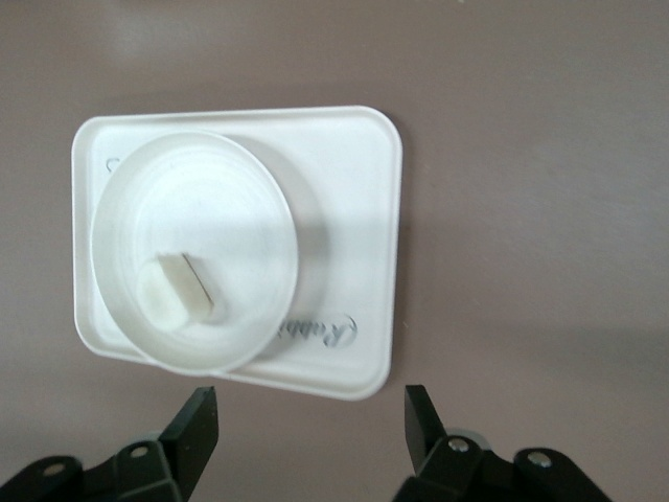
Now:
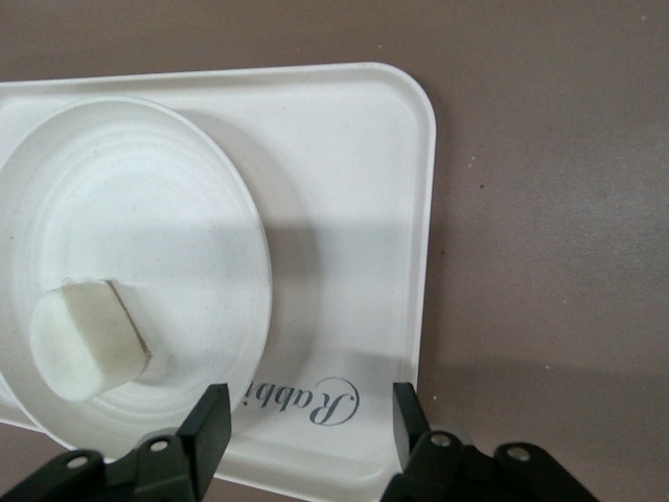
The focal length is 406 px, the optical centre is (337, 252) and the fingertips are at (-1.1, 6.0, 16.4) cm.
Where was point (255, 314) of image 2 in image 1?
[286, 275]
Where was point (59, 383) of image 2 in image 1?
[158, 319]
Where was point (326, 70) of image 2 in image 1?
[330, 110]
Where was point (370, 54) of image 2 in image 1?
[359, 99]
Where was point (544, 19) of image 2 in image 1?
[469, 76]
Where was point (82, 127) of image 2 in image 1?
[163, 148]
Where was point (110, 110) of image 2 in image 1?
[184, 138]
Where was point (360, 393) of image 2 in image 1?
[357, 326]
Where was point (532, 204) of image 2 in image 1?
[465, 196]
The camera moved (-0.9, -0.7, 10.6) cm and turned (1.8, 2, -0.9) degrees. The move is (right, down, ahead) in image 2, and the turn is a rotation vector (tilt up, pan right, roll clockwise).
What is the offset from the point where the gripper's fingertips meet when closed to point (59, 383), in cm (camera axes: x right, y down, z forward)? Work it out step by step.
Match in image 1: (158, 319)
Lens distortion: small
With the camera's turn undone = (158, 319) rotated by (-1.8, -2, 0.9) degrees = (139, 330)
Disparity in x = 139 - 59 = 80 px
Pixels from centre = 139 - 337 = -198 px
Depth = (focal length × move right - pixels from centre × move ahead) / disparity = (406 × (-0.9) - (-198) × 10.6) / 80 = (-365.4 - (-2098.8)) / 80 = 1733.4 / 80 = 21.7 cm
Right of the camera ≈ -15.0 cm
Down from the camera ≈ 7.1 cm
Offset = (right, down, depth) - fingertips = (-15.0, 7.1, 21.7) - (-1.1, 6.0, 16.4) = (-13.9, 1.1, 5.3) cm
Would the fingertips close on that exact spot? no
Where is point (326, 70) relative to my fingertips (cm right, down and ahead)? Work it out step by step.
Match in image 1: (330, 110)
Lens distortion: small
With the camera's turn undone = (330, 110) rotated by (-1.8, -2, 0.9) degrees = (318, 124)
Disparity in y = 124 - 70 = 54 px
Pixels from centre = 124 - 252 = -128 px
Depth = (focal length × move down - pixels from centre × move ahead) / disparity = (406 × (-0.7) - (-128) × 10.6) / 54 = (-284.2 - (-1356.8)) / 54 = 1072.6 / 54 = 19.9 cm
Right of the camera = (x - centre x) × depth / focal length = (326 - 337) × 19.9 / 406 = -0.5 cm
Down from the camera = (y - centre y) × depth / focal length = (70 - 252) × 19.9 / 406 = -8.9 cm
Offset = (right, down, depth) - fingertips = (-0.5, -8.9, 19.9) - (-1.1, 6.0, 16.4) = (0.6, -14.9, 3.5) cm
Would the fingertips close on that exact spot? no
